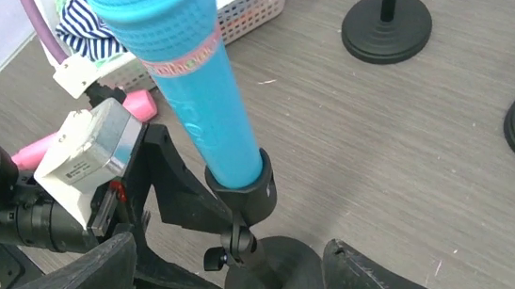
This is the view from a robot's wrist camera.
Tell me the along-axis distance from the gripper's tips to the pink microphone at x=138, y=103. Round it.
35 cm
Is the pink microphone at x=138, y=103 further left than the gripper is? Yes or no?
yes
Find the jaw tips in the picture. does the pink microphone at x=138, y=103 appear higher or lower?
higher
